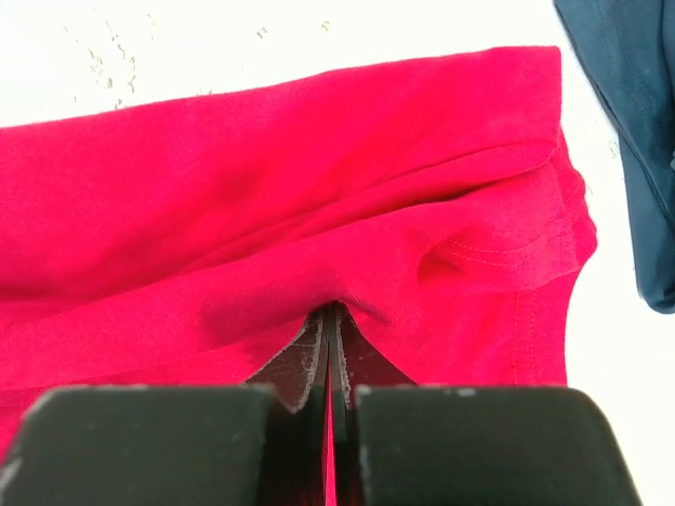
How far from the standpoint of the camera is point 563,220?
15.7 cm

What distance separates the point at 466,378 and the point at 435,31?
0.477ft

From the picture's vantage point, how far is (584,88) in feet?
0.623

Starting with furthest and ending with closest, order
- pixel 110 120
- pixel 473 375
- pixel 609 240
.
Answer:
pixel 609 240 > pixel 473 375 > pixel 110 120

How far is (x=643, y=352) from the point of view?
0.205 meters

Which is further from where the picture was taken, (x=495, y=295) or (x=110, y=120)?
(x=495, y=295)

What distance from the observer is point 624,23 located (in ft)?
0.590

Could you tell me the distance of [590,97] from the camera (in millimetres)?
191

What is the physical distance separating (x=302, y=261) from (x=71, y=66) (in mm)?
104

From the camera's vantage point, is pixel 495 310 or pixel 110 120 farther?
pixel 495 310

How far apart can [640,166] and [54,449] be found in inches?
9.35

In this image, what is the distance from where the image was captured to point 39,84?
0.452 ft

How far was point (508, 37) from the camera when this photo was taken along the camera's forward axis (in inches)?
7.05

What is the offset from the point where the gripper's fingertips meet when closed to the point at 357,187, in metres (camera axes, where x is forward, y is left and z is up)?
(0.007, -0.010, 0.046)

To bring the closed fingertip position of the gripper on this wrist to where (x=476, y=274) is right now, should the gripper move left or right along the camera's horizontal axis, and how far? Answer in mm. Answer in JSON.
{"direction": "right", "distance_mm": 55}

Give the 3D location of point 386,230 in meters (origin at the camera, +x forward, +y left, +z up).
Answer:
(0.141, -0.017, 0.008)

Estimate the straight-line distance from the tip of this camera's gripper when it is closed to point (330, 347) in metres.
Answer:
0.048

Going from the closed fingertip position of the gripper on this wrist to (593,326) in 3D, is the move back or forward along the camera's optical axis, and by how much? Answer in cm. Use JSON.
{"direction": "forward", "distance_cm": 4.8}

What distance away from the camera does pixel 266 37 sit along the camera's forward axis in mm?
155

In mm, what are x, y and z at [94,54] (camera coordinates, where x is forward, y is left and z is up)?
(141, 84, 69)

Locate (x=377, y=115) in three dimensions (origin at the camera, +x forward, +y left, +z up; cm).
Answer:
(15.2, -1.5, 5.1)

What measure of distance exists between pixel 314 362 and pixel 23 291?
109 millimetres

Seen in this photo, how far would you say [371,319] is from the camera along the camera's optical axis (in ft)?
0.489

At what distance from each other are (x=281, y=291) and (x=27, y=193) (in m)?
0.087

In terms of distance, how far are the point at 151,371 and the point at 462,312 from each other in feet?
0.391

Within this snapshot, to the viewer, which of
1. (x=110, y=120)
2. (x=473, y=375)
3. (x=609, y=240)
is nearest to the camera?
(x=110, y=120)
